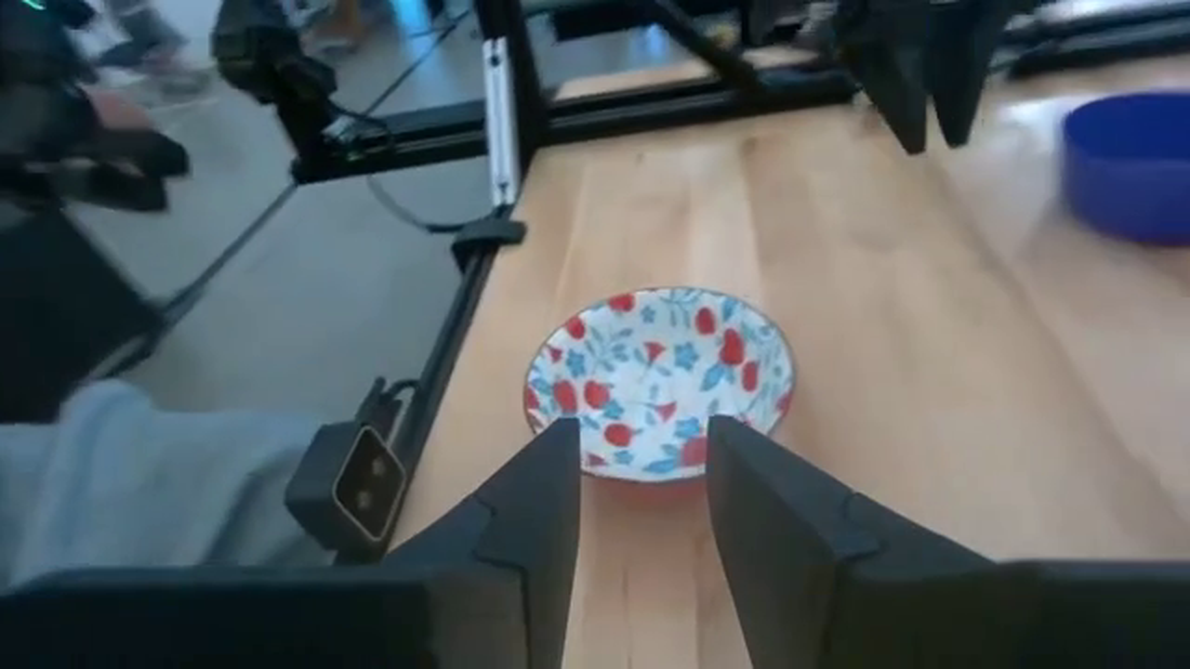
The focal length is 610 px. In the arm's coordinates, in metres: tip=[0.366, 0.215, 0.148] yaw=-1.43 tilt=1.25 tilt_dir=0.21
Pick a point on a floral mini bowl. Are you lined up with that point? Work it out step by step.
Floral mini bowl: pixel (666, 355)
Spot straight below the gripper: below the image
Error right in the image ≈ 0.003 m
Error up in the image ≈ 0.170 m
Image right, in the arm's axes = (cos(yaw), sin(yaw)) = (cos(-1.43), sin(-1.43)) = (0.140, -0.990)
Image up, in the arm's axes = (-sin(yaw), cos(yaw)) = (0.990, 0.140)
Move = error right · image right + error up · image up = 0.003 · (0.140, -0.990) + 0.170 · (0.990, 0.140) = (0.169, 0.021) m
Target = tip + move = (0.366, 0.215) + (0.169, 0.021) = (0.535, 0.236) m
Length of the move = √(0.169² + 0.021²) = 0.170 m
Lined up (within 0.02 m)? 0.170 ≥ 0.02, so no
